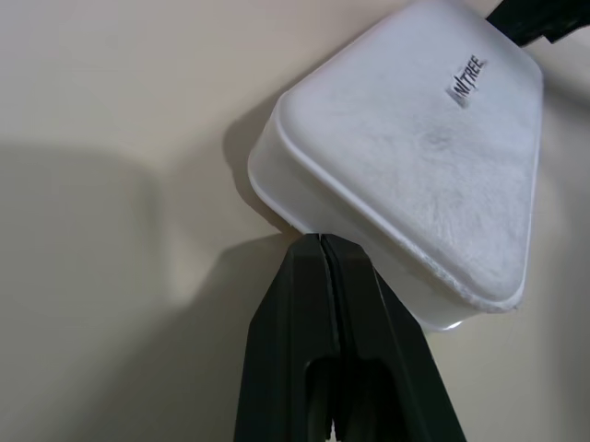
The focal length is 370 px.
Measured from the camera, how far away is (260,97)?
128 millimetres

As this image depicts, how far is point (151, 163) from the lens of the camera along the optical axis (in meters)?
0.101

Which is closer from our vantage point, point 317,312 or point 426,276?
point 317,312

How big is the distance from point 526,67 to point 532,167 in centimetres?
7.1

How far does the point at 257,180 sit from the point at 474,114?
7.8cm

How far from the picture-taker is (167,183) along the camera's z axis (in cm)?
10.0

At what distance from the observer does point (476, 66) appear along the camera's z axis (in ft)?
0.457

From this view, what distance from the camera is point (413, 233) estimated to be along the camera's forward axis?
0.276 feet

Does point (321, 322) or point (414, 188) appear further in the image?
point (414, 188)

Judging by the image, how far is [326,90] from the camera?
0.322 ft

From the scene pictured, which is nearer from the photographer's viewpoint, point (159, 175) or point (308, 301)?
point (308, 301)

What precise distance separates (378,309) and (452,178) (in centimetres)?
5.3

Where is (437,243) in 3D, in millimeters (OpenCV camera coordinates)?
(33, 5, 84)

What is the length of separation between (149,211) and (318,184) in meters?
0.044

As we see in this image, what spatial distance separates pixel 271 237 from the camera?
10.5 cm

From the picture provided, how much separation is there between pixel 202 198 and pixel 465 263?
0.231 ft

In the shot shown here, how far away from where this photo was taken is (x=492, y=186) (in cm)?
10.5

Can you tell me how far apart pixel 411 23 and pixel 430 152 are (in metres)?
0.067

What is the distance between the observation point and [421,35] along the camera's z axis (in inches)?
5.27

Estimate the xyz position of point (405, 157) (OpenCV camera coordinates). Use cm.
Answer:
(2.9, -1.7, 9.5)

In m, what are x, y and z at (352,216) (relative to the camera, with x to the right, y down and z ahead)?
(0.014, -0.001, 0.089)
